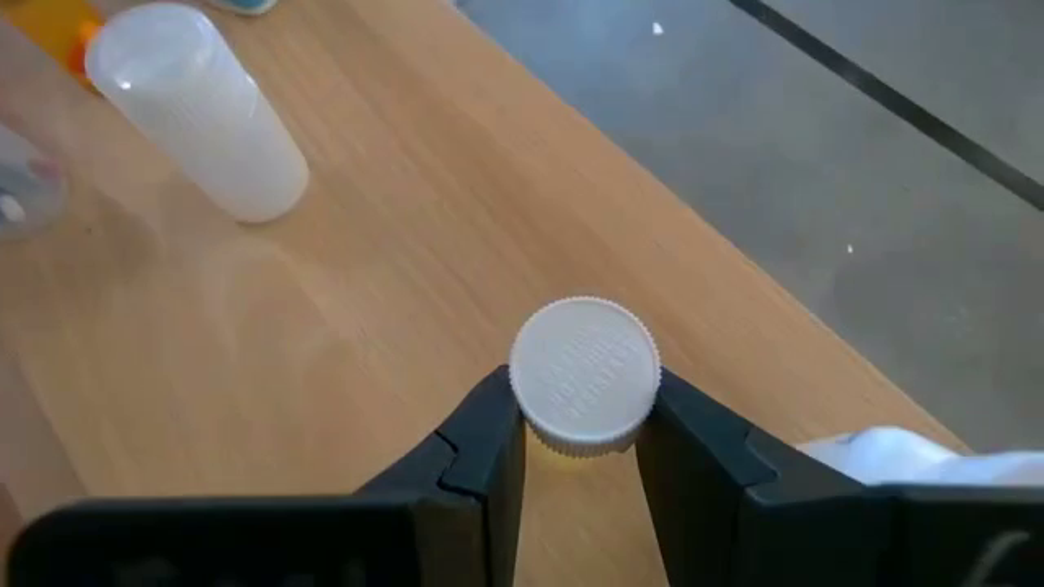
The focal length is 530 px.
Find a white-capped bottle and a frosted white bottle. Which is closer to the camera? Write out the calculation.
White-capped bottle: at (583, 374), depth ≈ 8.9 cm
Frosted white bottle: at (193, 111), depth ≈ 13.6 cm
Compare the depths: 8.9 < 13.6
Answer: white-capped bottle
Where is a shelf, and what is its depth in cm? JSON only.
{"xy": [327, 375], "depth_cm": 16.0}
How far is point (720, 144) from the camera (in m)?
1.378
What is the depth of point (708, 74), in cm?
146.9
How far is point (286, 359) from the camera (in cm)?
16.2
